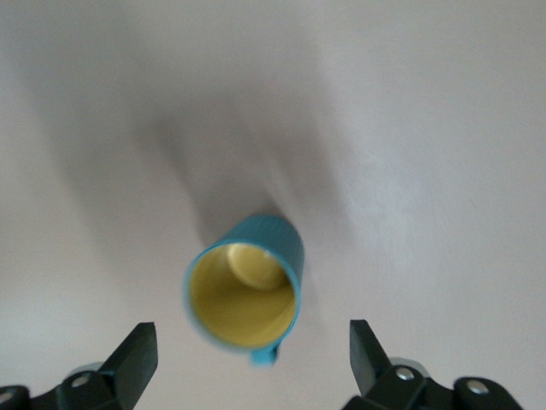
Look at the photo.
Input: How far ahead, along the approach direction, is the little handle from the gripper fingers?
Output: About 67mm
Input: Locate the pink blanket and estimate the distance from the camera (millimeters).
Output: Not in view
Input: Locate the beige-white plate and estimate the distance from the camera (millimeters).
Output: Not in frame
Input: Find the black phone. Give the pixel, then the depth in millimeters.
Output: Not found
